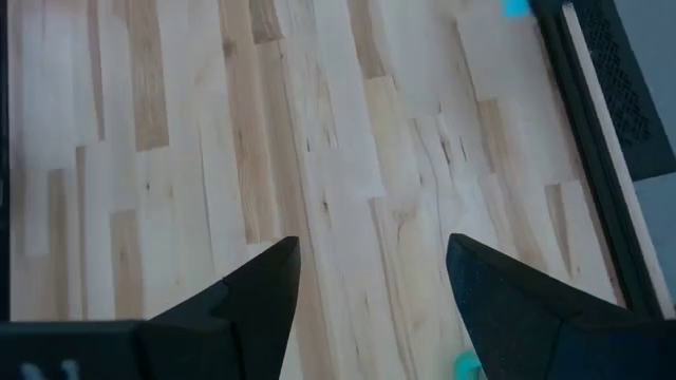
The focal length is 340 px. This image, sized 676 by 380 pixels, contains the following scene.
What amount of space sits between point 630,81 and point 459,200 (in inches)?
21.98

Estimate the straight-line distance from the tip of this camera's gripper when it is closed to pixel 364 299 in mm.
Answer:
301

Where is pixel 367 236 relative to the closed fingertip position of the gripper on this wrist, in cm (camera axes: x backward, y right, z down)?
(-29.3, 2.0, 3.4)

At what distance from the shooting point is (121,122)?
45.9cm

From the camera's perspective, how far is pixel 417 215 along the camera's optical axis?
1.313 ft

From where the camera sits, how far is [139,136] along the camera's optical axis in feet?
1.485

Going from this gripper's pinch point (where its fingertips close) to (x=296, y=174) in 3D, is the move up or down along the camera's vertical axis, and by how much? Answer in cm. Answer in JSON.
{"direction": "up", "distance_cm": 4.1}

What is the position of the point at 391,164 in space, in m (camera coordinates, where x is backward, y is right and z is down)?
(-0.413, 0.060, -0.034)

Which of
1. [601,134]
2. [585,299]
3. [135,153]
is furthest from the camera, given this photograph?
[135,153]

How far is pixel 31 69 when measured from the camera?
1.598 feet

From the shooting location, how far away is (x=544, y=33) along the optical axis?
0.418 metres

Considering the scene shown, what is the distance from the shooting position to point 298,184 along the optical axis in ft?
1.380

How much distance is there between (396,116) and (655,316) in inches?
13.55

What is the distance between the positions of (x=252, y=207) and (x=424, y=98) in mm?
250

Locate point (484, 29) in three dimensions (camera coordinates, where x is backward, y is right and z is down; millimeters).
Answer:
(-428, 180, -206)

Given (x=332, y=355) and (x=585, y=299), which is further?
(x=332, y=355)

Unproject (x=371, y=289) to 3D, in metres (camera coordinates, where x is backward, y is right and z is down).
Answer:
(-0.392, 0.034, 0.112)

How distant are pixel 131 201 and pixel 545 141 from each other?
0.518m

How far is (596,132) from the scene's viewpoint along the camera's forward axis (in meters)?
0.377

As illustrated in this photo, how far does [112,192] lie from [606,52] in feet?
3.007

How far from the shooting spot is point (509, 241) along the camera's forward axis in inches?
15.19

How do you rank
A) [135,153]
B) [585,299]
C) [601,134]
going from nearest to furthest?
[585,299] → [601,134] → [135,153]

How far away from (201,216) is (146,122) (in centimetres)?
15.4

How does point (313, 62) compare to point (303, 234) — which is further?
point (313, 62)

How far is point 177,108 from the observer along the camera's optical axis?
454mm

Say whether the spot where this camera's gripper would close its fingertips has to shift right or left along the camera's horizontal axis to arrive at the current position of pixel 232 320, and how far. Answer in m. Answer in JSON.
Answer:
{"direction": "left", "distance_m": 0.029}
